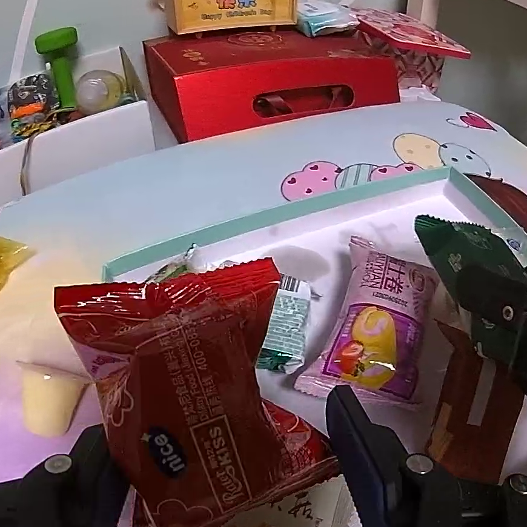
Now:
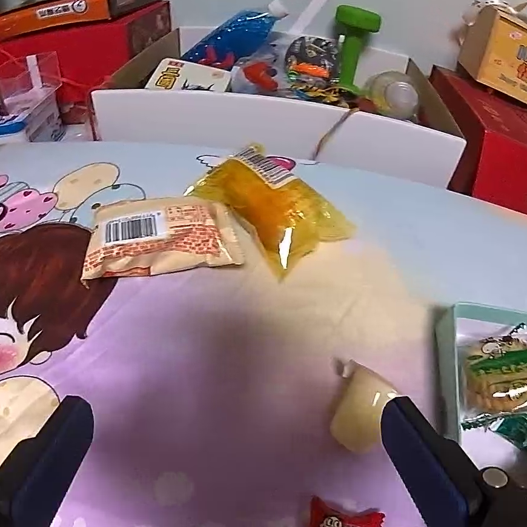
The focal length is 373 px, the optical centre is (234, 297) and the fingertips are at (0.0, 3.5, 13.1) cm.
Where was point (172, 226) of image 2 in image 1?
out of view
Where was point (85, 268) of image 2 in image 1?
out of view
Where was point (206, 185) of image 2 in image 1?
out of view
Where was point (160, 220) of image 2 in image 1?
out of view
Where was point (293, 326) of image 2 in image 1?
out of view
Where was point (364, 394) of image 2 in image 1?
[33, 385]
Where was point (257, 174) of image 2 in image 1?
out of view
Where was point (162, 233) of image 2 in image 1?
out of view
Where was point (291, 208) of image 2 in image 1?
out of view
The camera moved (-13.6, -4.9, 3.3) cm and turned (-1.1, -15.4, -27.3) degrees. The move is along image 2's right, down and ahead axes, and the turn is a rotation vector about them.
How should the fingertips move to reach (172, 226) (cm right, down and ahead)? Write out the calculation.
In image 1: out of view, so can't triangulate
Depth ≈ 21.9 cm
Right of the camera = (x - centre x) · depth / focal length = (172 - 234) · 21.9 / 373 = -3.6 cm
Down from the camera = (y - centre y) · depth / focal length = (226 - 297) · 21.9 / 373 = -4.2 cm
From the fingertips = (right, down, depth) - fingertips = (-3.6, -4.2, 21.9) - (0.0, 3.5, 13.1) = (-3.6, -7.7, 8.8) cm
Between the fingers? no
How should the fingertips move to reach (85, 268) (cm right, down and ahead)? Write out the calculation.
In image 1: out of view, so can't triangulate
Depth ≈ 20.8 cm
Right of the camera ≈ -8.8 cm
Down from the camera ≈ -1.7 cm
From the fingertips = (right, down, depth) - fingertips = (-8.8, -1.7, 20.8) - (0.0, 3.5, 13.1) = (-8.8, -5.2, 7.7) cm
Between the fingers? no
